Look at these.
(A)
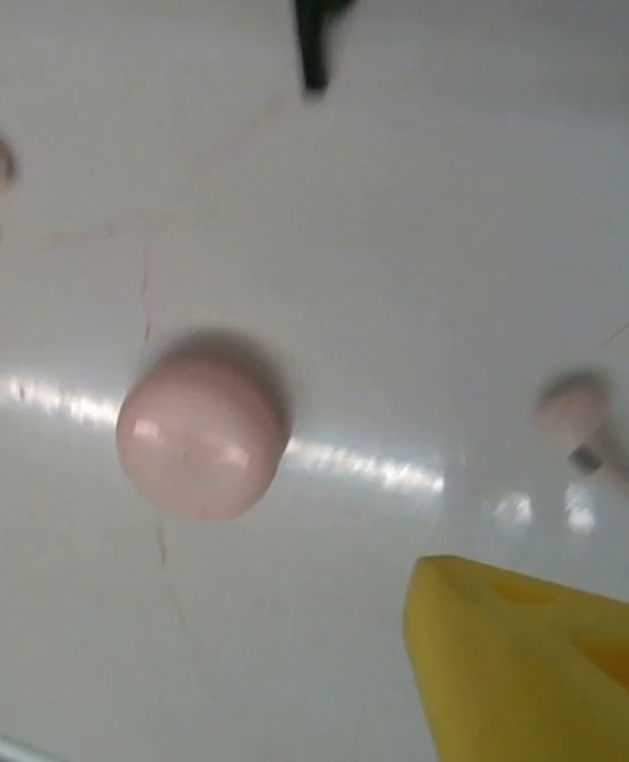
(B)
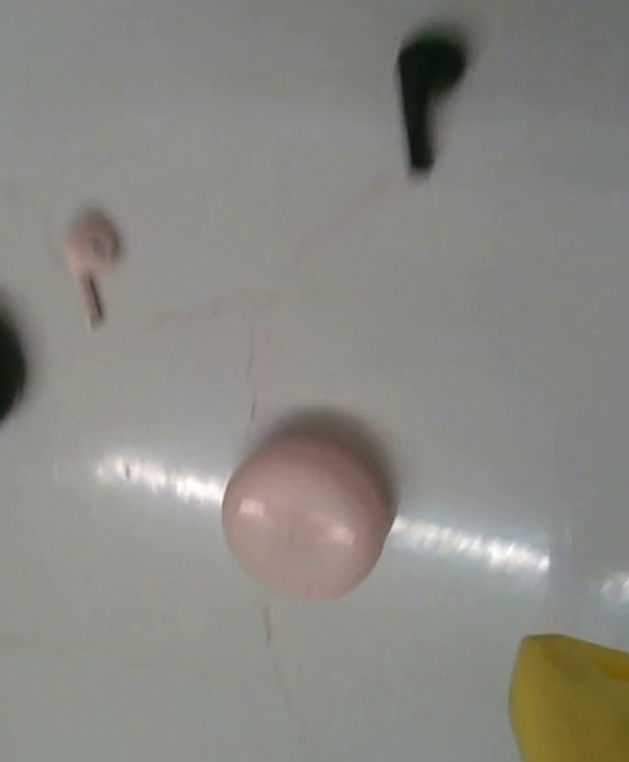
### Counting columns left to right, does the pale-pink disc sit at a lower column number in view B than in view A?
no

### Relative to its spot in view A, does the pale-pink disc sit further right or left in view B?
right

